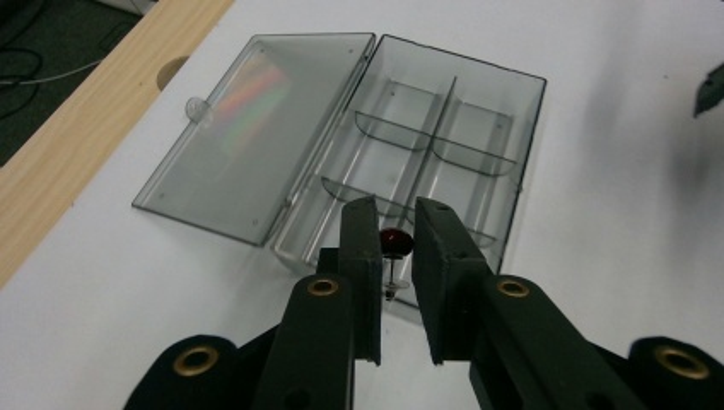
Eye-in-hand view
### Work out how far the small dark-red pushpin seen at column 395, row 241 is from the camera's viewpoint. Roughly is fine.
~10 cm

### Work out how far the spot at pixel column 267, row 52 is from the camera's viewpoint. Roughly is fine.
~33 cm

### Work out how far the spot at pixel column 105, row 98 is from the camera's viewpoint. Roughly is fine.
~35 cm

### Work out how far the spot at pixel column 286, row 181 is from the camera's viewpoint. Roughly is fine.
~28 cm

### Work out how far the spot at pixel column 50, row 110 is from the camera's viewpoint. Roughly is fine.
~121 cm

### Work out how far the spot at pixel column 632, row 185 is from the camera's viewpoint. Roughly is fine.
~27 cm

